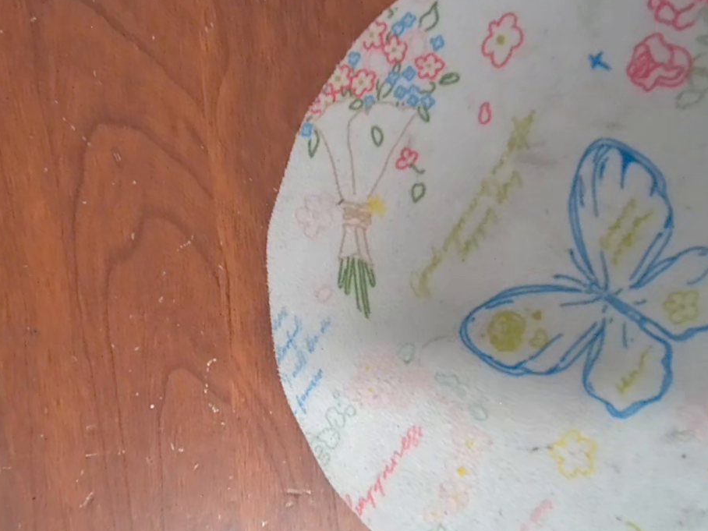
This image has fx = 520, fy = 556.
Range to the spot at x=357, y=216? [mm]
146 millimeters
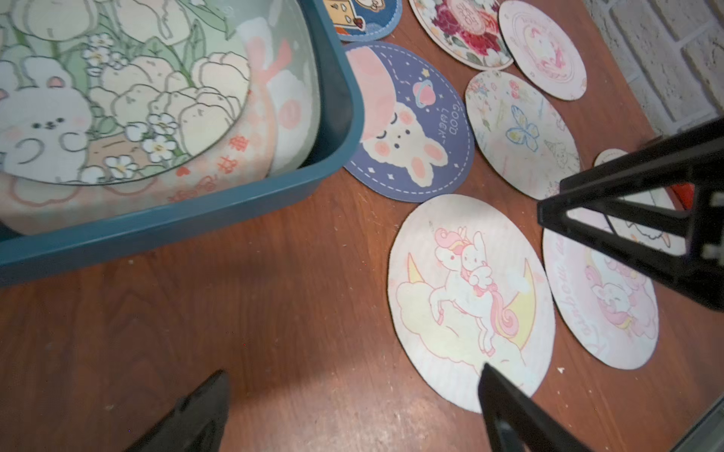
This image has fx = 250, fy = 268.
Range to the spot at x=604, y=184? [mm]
137 millimeters
